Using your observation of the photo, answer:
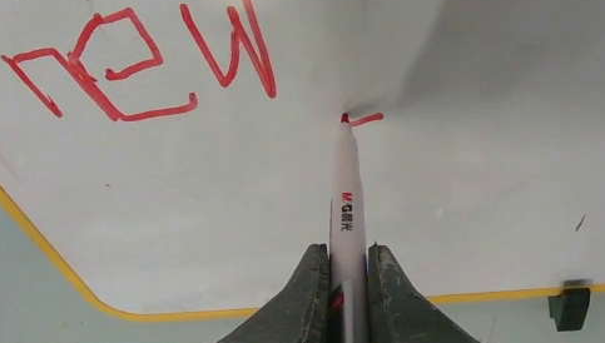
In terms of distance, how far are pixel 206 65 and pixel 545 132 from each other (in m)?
0.123

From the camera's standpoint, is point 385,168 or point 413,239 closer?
point 385,168

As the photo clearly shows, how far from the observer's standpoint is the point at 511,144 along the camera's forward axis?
0.197 meters

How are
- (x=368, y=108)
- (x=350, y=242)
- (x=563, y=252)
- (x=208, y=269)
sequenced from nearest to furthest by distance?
(x=350, y=242), (x=368, y=108), (x=563, y=252), (x=208, y=269)

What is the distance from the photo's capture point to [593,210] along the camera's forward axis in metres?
0.217

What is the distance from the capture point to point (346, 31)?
171 mm

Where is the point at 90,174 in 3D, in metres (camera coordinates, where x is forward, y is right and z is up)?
(0.225, -0.084, -0.002)

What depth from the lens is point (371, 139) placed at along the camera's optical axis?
20.1cm

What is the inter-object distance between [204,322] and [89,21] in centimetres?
19.3

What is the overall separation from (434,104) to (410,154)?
0.081 ft

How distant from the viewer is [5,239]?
340 millimetres

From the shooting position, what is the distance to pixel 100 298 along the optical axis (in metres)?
0.289

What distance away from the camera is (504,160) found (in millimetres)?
202

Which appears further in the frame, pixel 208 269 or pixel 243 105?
pixel 208 269

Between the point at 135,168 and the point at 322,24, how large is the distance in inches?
3.90

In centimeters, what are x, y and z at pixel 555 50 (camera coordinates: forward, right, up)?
(16.8, 8.2, 3.9)

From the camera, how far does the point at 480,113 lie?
188mm

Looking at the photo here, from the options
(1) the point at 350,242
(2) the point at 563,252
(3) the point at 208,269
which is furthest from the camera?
(3) the point at 208,269

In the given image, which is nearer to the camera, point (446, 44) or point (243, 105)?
point (446, 44)

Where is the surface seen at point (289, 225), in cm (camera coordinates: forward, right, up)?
(23.9, -0.5, -2.4)

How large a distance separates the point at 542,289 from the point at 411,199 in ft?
0.314

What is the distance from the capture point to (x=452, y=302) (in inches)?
10.65

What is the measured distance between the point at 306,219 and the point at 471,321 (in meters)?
0.123
